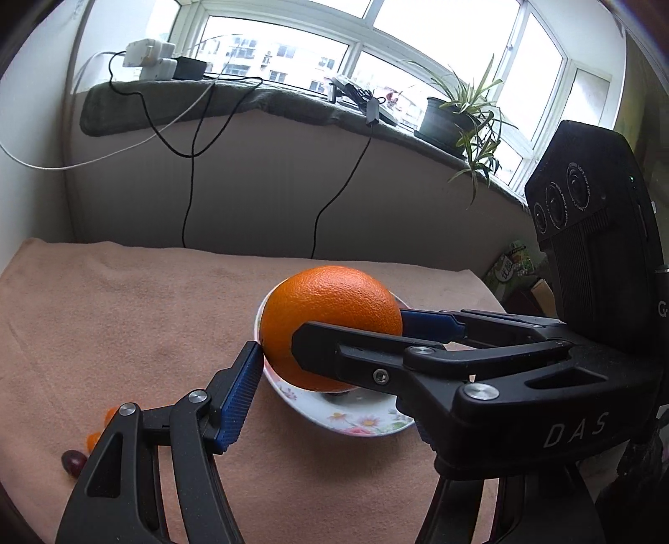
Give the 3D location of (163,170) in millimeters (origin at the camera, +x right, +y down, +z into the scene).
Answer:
(-259, -167, 314)

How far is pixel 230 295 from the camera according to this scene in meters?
0.254

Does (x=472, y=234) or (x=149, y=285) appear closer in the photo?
(x=149, y=285)

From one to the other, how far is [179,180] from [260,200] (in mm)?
141

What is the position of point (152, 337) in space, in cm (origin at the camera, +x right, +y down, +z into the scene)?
(-15.7, 5.3, 18.5)

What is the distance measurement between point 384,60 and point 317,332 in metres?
1.310

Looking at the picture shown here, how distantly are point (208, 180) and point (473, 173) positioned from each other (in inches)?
17.76

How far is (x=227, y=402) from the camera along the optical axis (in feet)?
0.230

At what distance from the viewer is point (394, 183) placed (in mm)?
459

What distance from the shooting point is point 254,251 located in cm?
46.6

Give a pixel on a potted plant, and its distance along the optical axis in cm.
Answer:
(452, 117), 43.4 cm

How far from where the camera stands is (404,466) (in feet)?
0.552

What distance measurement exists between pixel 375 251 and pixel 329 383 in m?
0.482

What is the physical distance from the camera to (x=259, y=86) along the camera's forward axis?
0.975 ft

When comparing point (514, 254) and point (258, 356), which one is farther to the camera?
point (514, 254)

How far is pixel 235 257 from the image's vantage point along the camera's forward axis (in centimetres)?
30.4

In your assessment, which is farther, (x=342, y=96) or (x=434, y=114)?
(x=342, y=96)

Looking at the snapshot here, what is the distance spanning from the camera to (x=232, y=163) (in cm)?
34.6

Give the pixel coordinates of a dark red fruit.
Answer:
(72, 463)
